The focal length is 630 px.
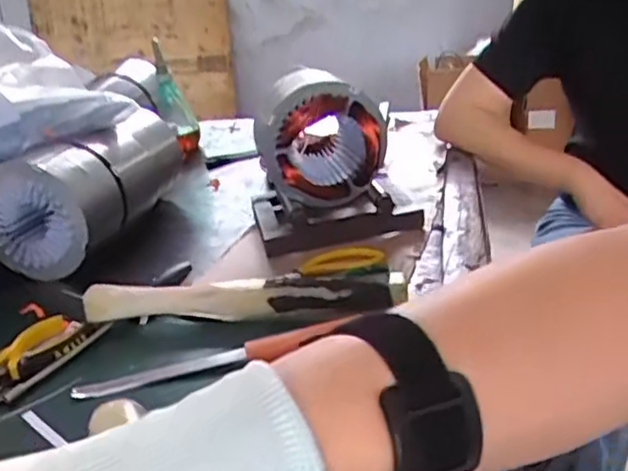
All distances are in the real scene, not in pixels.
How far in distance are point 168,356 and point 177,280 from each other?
0.20m

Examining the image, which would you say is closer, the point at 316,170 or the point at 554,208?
the point at 316,170

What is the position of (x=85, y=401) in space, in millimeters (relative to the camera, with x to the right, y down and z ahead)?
(-195, 142, 542)

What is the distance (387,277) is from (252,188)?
50.7 cm

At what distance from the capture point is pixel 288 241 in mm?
790

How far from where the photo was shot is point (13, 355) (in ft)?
1.97

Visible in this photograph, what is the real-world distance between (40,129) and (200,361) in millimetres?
429

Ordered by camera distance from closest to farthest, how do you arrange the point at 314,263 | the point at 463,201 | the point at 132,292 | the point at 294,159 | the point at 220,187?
the point at 132,292 < the point at 314,263 < the point at 294,159 < the point at 463,201 < the point at 220,187

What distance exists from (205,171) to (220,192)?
0.422 feet

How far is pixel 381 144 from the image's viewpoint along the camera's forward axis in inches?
32.52

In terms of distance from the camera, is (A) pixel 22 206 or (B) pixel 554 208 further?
(B) pixel 554 208

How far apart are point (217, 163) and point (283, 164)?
499mm

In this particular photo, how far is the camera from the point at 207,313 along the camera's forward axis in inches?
25.80

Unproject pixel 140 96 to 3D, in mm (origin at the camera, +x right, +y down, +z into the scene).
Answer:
(-344, -277, 1258)

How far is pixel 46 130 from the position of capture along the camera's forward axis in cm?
81.7

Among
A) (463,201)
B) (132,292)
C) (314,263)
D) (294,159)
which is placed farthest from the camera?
(463,201)

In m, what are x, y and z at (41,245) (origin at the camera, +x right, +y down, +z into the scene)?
(-0.338, 0.012, 0.784)

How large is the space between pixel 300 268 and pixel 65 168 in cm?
30.4

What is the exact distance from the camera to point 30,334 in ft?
2.06

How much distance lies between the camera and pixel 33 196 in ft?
2.49

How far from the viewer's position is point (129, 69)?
141.3 cm

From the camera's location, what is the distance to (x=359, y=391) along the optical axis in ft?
0.64
